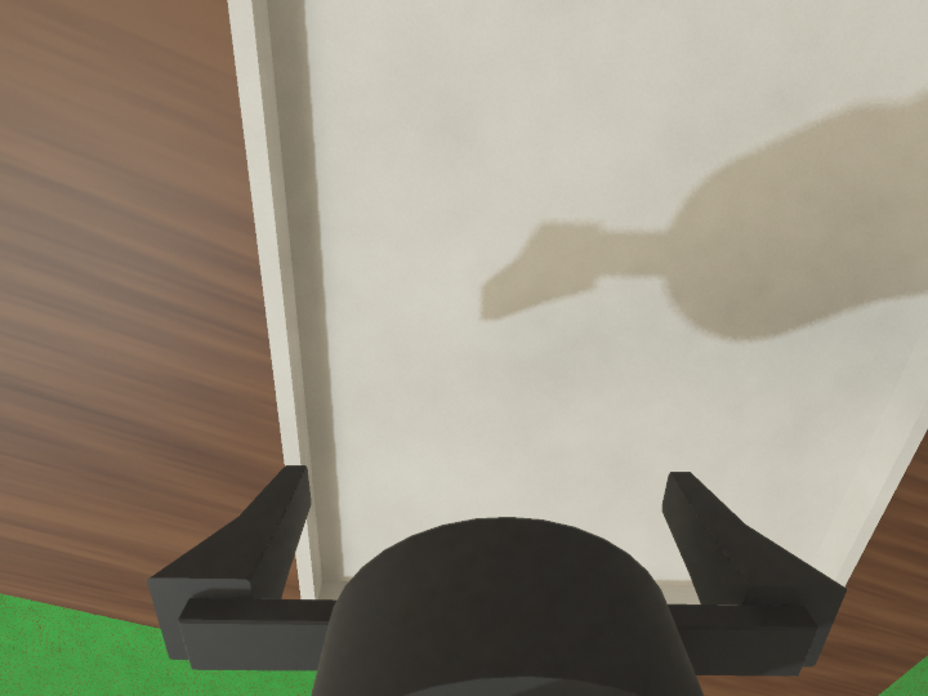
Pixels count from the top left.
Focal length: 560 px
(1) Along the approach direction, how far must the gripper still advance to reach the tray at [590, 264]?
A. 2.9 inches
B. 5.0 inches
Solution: A
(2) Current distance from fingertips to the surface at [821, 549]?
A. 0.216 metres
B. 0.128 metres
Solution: A
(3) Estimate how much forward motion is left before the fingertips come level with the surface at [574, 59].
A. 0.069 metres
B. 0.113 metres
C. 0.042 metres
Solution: A
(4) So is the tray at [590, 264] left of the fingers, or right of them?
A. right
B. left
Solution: A
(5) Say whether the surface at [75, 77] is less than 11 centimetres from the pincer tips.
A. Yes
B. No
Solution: B
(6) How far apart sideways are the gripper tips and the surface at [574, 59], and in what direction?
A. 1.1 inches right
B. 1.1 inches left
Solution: A
